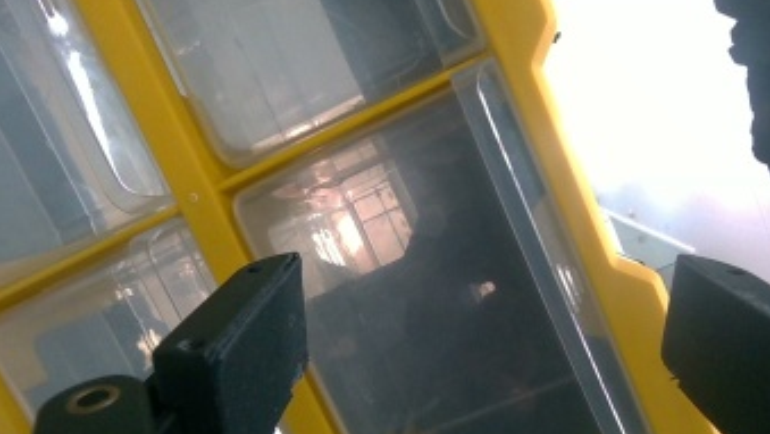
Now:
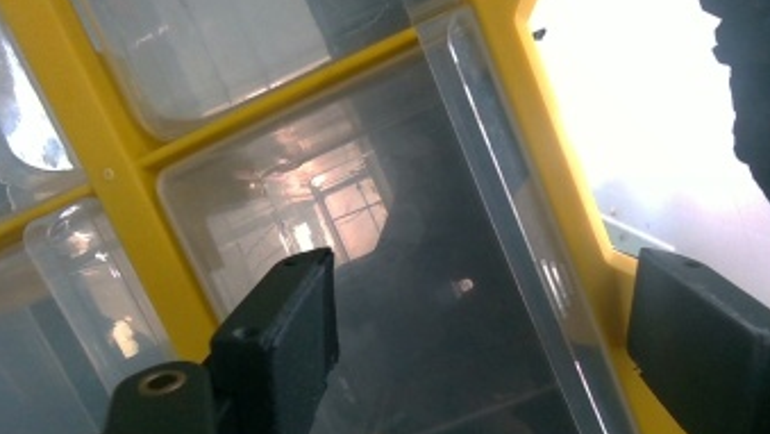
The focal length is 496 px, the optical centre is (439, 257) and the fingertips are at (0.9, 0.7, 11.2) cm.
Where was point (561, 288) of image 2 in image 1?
[574, 288]
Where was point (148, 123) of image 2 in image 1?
[223, 154]
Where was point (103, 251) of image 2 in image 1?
[187, 259]
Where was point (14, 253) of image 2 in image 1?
[121, 259]
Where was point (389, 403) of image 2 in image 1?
[420, 395]
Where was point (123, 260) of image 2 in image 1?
[203, 266]
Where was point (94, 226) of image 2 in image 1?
[181, 239]
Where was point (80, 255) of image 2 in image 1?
[170, 262]
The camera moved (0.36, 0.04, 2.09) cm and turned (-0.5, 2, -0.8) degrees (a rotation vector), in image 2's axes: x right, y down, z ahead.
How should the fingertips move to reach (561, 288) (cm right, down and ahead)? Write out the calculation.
Match in image 1: (574, 288)
Lens distortion: small
Corrected for the turn = (574, 288) rotated by (0.5, -2, 0.8) degrees = (555, 285)
Shift in x = 555 - 561 = -6 px, too small to triangulate
Depth by eye ~ 10.5 cm
Right of the camera = (x - centre x) * depth / focal length = (561 - 439) * 10.5 / 496 = 2.6 cm
Down from the camera = (y - centre y) * depth / focal length = (288 - 257) * 10.5 / 496 = 0.7 cm
From the fingertips = (right, down, depth) - fingertips = (2.6, 0.7, 10.5) - (0.9, 0.7, 11.2) = (1.7, 0.0, -0.7) cm
Would closing now pinch that exact spot? yes
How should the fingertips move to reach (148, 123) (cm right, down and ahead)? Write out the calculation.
Match in image 1: (223, 154)
Lens distortion: small
Corrected for the turn = (223, 154) rotated by (0.5, -2, 0.8) degrees = (203, 145)
Shift in x = 203 - 148 = 55 px
Pixels from centre = 203 - 439 = -236 px
Depth = (focal length * move right - pixels from centre * move ahead) / shift = (496 * 0.36 - (-236) * 2.09) / 55 = (178.56 - (-493.24)) / 55 = 671.8 / 55 = 12.2 cm
Right of the camera = (x - centre x) * depth / focal length = (148 - 439) * 12.2 / 496 = -7.2 cm
Down from the camera = (y - centre y) * depth / focal length = (123 - 257) * 12.2 / 496 = -3.3 cm
From the fingertips = (right, down, depth) - fingertips = (-7.2, -3.3, 12.2) - (0.9, 0.7, 11.2) = (-8.1, -4.0, 1.0) cm
Would closing now pinch that exact spot? no
